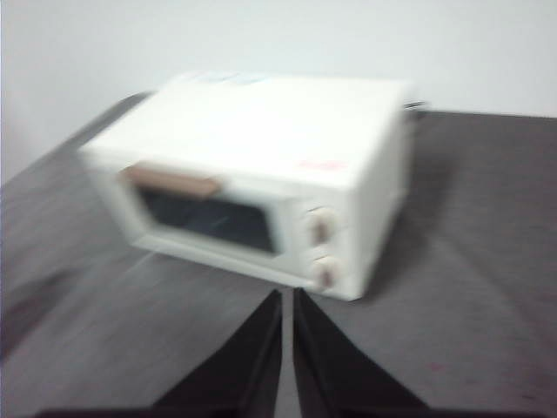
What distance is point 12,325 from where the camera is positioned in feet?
1.879

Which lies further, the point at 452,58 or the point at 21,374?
the point at 452,58

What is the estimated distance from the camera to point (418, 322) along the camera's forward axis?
0.470m

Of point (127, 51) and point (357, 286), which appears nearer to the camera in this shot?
point (357, 286)

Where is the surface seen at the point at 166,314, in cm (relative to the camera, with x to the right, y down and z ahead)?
(-16.3, 14.7, 54.1)

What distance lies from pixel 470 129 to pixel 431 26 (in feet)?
0.649

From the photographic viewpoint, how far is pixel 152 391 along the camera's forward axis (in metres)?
0.463

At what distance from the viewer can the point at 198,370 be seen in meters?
0.077

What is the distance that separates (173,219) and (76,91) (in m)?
0.877

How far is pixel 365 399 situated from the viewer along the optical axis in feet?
0.221

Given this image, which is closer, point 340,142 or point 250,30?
point 340,142

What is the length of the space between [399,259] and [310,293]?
0.133 meters

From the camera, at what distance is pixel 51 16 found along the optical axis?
102.8 cm

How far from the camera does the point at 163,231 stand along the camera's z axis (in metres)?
0.594

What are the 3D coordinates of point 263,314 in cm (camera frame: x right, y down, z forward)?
(-0.6, 2.8, 10.2)

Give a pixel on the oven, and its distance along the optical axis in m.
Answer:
[262, 174], 0.400 m

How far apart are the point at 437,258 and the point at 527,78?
0.398 meters

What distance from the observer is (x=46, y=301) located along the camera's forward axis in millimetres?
596
